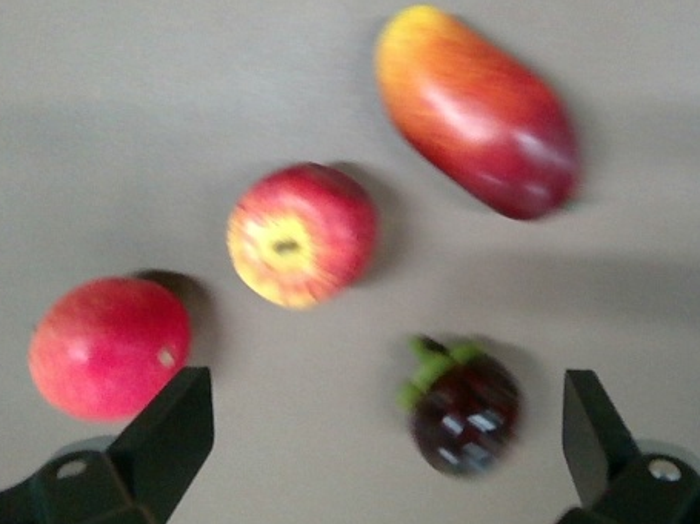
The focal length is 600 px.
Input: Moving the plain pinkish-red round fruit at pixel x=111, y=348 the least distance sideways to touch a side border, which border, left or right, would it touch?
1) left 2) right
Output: 1)
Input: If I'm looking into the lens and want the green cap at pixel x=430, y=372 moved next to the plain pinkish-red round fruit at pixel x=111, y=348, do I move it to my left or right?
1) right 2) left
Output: 1)
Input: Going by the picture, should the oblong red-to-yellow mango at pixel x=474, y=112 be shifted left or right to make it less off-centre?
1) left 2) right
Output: 1)
